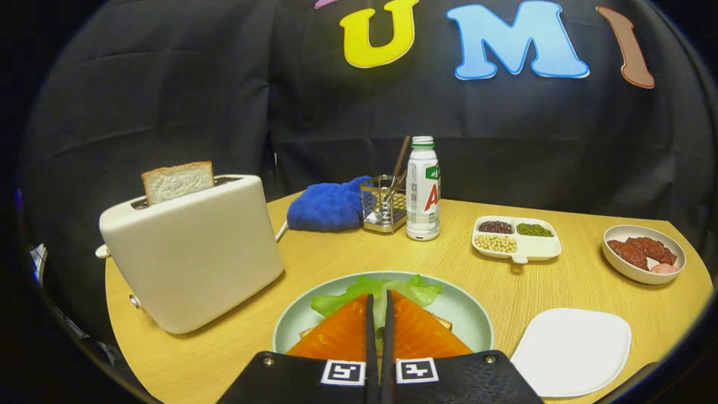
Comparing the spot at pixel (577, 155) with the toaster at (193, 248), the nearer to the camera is the toaster at (193, 248).
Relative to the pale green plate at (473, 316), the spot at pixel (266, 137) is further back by 0.85 meters.
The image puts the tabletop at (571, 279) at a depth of 0.25 meters.
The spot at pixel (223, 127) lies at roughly 0.89 meters from the camera.
